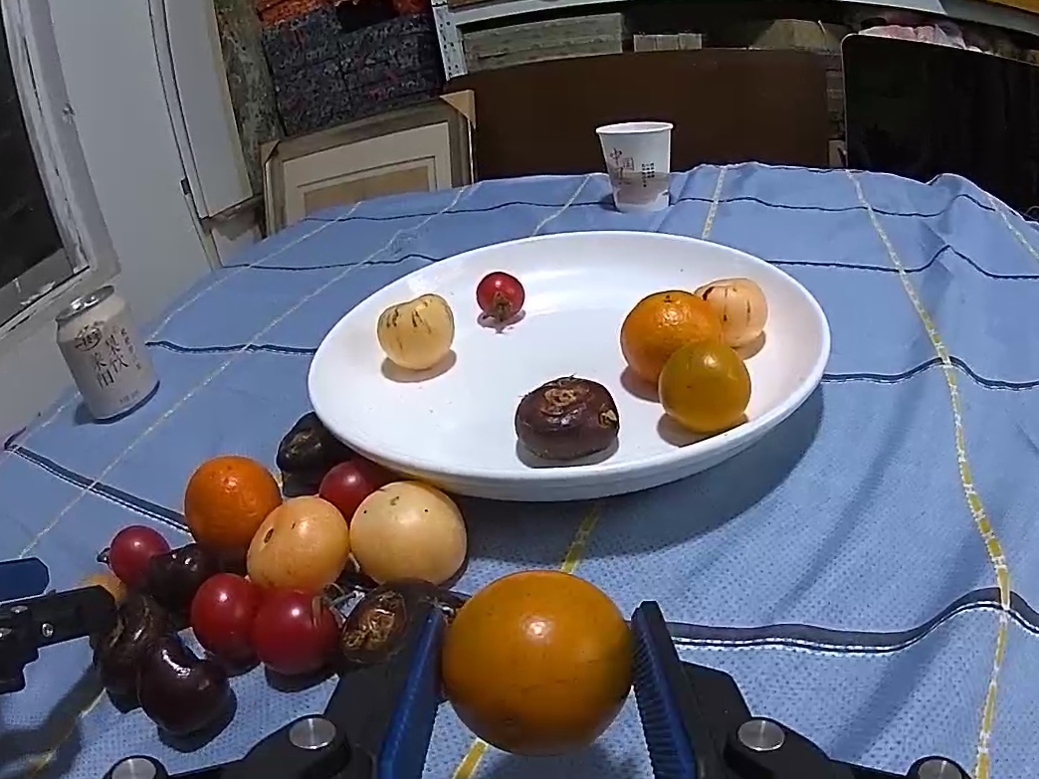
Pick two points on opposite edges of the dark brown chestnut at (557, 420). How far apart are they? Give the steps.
True span ≈ 4.1 cm
Endpoints: (516, 433), (614, 404)
Span in pixels = √((614 − 516)² + (433 − 404)²) = 102 px
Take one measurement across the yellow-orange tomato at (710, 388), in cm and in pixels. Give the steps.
True span ≈ 3.7 cm
Endpoints: (659, 388), (750, 388)
Span in pixels = 750 − 659 = 91 px
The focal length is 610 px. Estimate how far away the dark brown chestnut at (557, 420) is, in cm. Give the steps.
Distance = focal length × true span / span in pixels = 610 × 4.1 / 102 = 24.5 cm
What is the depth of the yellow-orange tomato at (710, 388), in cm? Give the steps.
Distance = focal length × true span / span in pixels = 610 × 3.7 / 91 = 24.8 cm
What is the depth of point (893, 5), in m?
0.883
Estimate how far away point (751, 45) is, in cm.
111.2
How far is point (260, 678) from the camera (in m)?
0.191
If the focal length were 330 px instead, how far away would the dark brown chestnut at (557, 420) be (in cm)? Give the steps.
Distance = focal length × true span / span in pixels = 330 × 4.1 / 102 = 13.3 cm
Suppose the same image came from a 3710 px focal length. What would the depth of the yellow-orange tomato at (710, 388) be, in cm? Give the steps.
Distance = focal length × true span / span in pixels = 3710 × 3.7 / 91 = 150.8 cm
